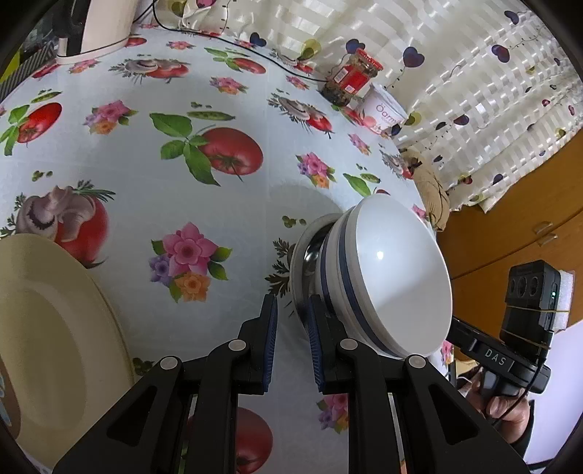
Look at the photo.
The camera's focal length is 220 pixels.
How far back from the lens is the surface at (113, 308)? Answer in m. 0.105 meters from the camera.
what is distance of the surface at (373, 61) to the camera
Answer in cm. The depth is 29.2 centimeters.
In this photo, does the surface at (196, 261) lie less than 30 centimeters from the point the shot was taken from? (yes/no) yes
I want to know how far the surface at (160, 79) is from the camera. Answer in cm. That's 18.9 centimeters.
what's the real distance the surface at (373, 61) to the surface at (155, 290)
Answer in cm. ~47.7 centimeters
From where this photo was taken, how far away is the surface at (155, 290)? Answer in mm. About 125 millimeters from the camera.
